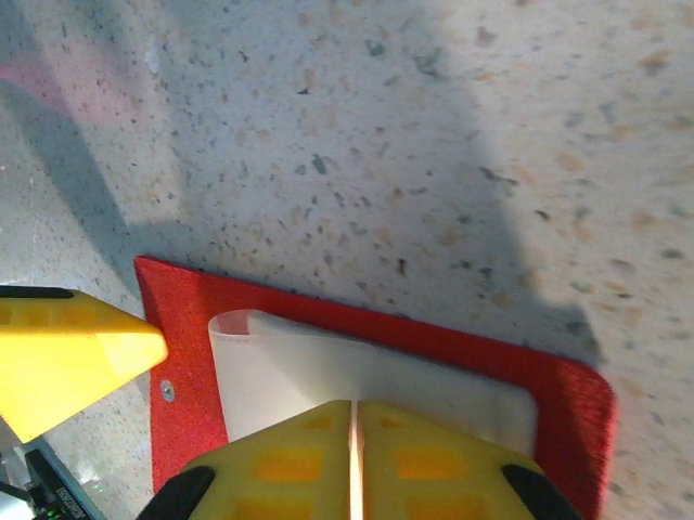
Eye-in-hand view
**Question:** What distance separates the spot at pixel (519, 351) from the camera?
**Answer:** About 74 mm.

**Question:** Of the spot at pixel (43, 375) and the spot at pixel (35, 276), which has the smaller depth?
**Answer:** The spot at pixel (43, 375).

**Question:** hey which is further back, the spot at pixel (575, 321) or the spot at pixel (190, 143)
**Answer:** The spot at pixel (190, 143).

**Question:** Is the spot at pixel (168, 287) or the spot at pixel (673, 338) the nearer one?
**Answer:** The spot at pixel (673, 338).

**Question:** How far is the spot at pixel (673, 338) from the spot at pixel (575, 321)?
**Answer:** About 13 mm.

**Question:** Any idea how far the spot at pixel (519, 351) is from the spot at pixel (35, 276)?
**Answer:** About 296 mm.

**Question:** How far apart are the spot at pixel (190, 143) and the spot at pixel (43, 375) in real space, point to point?
**Answer:** About 94 mm.

